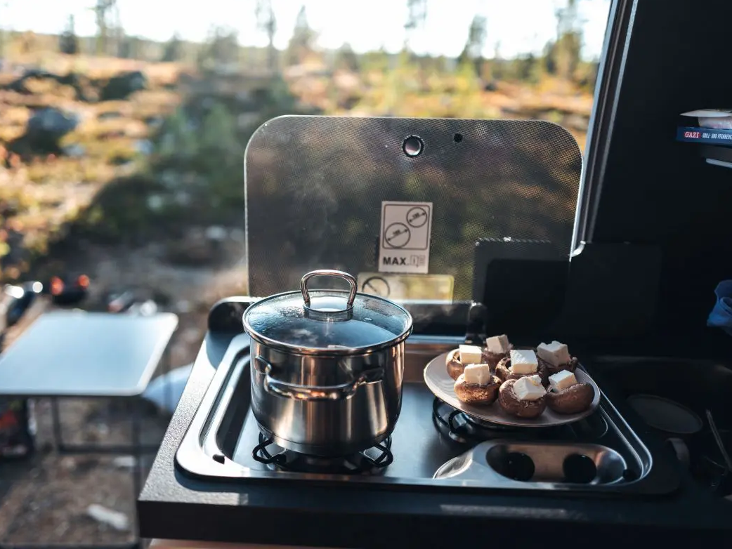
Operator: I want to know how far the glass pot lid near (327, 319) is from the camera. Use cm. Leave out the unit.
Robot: 79.7
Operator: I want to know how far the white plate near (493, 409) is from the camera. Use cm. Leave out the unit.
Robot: 84.7
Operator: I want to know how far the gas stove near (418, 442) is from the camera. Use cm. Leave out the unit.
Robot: 88.0
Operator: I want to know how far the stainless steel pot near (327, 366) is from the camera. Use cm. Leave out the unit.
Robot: 74.1
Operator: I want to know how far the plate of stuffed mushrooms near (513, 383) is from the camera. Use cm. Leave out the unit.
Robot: 84.0
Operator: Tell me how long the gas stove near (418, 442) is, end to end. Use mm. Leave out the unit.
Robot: 490
